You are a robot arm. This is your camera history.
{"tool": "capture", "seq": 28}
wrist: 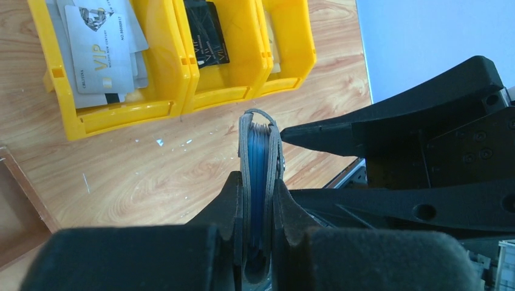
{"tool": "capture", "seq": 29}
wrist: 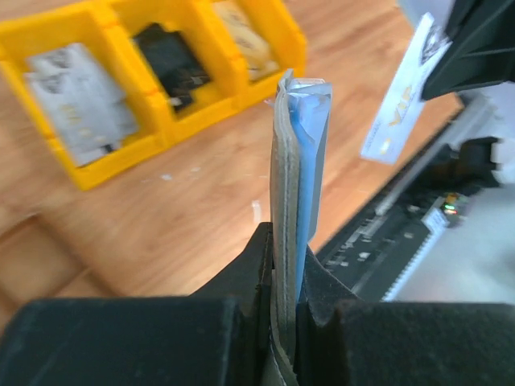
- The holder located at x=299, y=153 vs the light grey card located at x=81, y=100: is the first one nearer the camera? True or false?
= true
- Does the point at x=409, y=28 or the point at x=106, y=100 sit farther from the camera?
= point at x=409, y=28
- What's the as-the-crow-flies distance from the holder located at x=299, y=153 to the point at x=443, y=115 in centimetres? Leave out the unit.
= 77.1
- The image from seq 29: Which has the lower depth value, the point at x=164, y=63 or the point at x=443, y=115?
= point at x=164, y=63
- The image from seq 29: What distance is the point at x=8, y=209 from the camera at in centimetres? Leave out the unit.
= 41.2
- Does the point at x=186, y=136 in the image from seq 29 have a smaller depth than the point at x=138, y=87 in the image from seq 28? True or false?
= false
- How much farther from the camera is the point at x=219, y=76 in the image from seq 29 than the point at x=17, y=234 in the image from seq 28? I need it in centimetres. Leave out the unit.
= 25.8
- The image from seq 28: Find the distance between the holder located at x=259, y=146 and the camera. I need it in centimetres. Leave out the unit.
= 11.3
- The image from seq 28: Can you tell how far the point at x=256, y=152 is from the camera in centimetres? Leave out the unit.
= 11.3
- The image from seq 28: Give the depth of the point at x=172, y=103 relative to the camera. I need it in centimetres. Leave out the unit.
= 30.2
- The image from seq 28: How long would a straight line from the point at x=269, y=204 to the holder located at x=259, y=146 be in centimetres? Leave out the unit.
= 2.5
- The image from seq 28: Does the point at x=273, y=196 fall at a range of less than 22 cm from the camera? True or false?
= true
